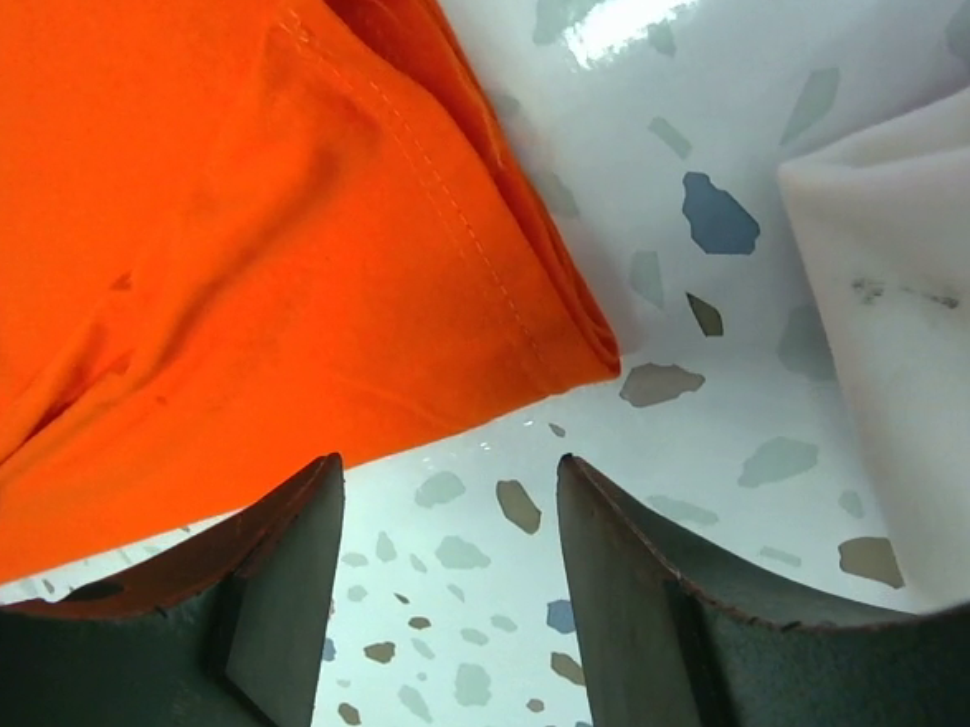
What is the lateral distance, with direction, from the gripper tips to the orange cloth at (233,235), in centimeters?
6.5 centimeters to the left
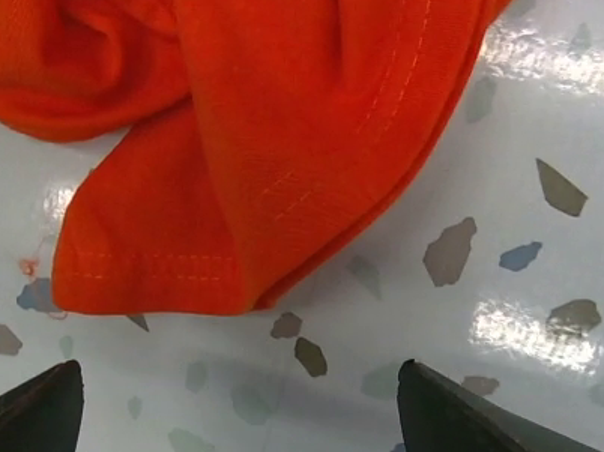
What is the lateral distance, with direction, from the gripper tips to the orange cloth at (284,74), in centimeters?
1.0 centimeters to the right
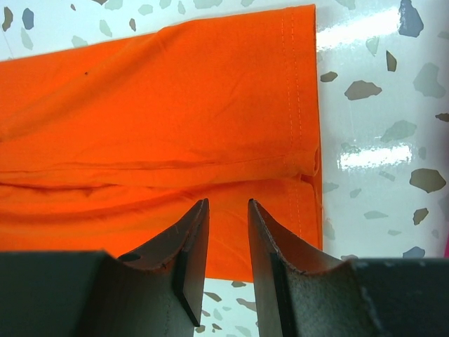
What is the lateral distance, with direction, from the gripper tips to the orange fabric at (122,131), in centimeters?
8.7 centimeters to the left
